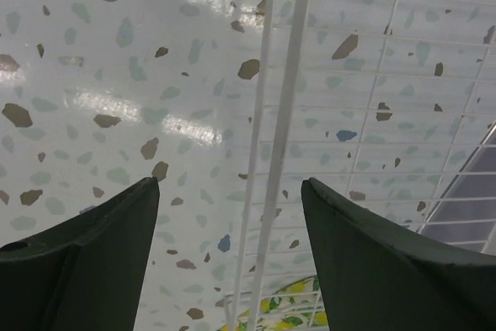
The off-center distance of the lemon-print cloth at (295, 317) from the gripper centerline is 3 in right.
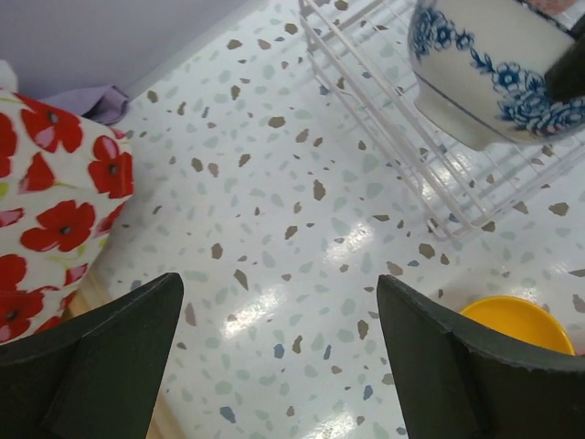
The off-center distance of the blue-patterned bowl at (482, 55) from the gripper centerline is 3 in right.
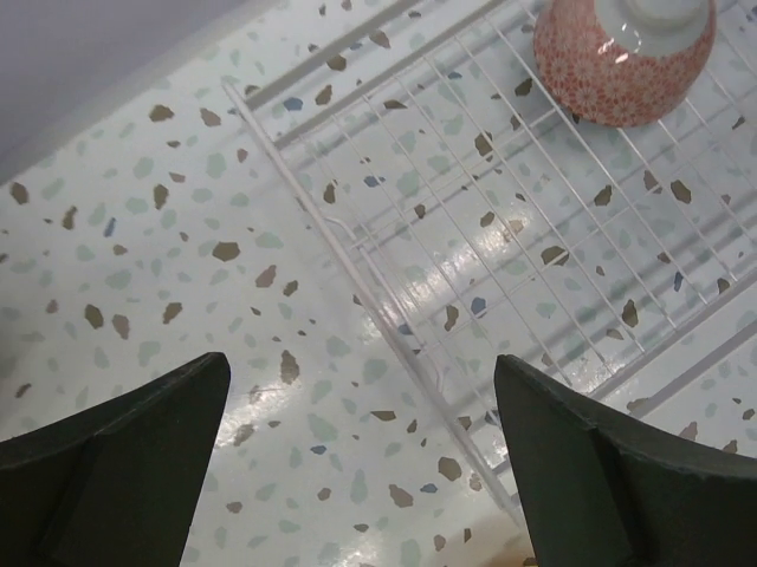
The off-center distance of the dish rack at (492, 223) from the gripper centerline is 4 in right.
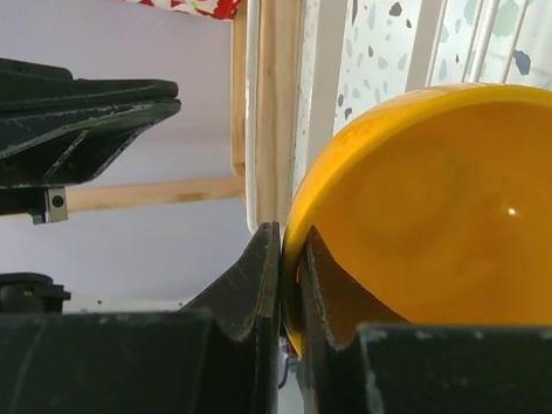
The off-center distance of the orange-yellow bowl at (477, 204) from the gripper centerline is 3 in right.
